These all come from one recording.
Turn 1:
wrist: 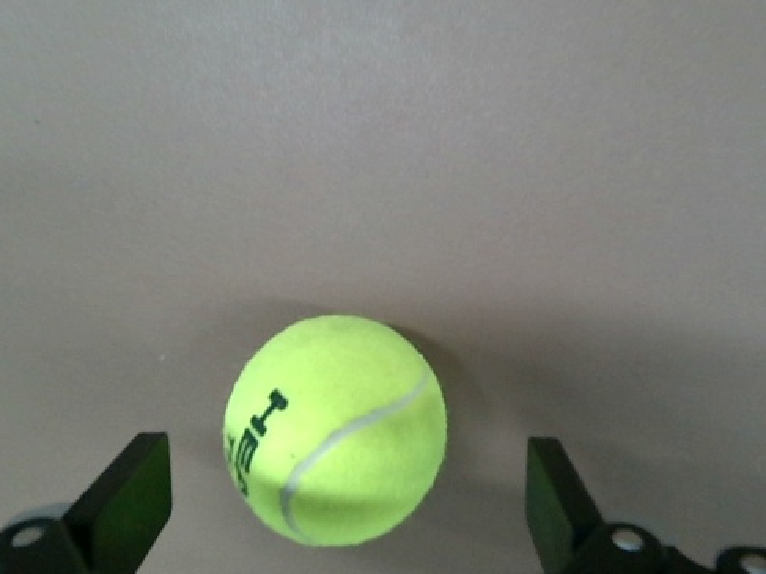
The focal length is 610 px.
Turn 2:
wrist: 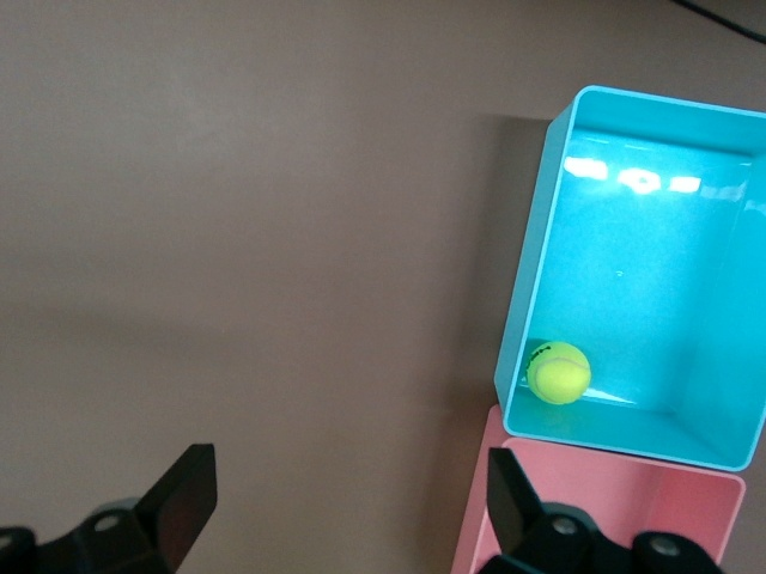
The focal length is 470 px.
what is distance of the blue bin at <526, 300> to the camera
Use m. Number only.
0.447
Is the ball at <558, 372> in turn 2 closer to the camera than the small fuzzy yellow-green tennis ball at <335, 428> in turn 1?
No.
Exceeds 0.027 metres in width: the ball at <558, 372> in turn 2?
Yes.
